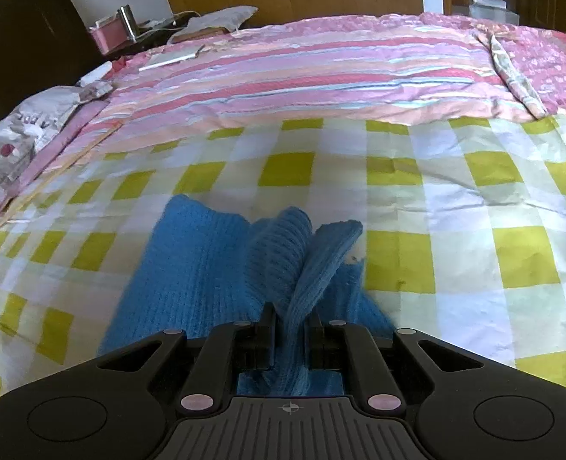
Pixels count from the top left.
- distant one of point <32, 113>, point <25, 252>: point <32, 113>
- depth of point <207, 140>: 439 mm
- closer to viewer point <88, 34> vs point <357, 103>: point <357, 103>
- point <521, 80> depth estimate: 394 mm
- real distance point <357, 103> to point <88, 34>: 1411 mm
- depth of point <429, 198>: 275 mm
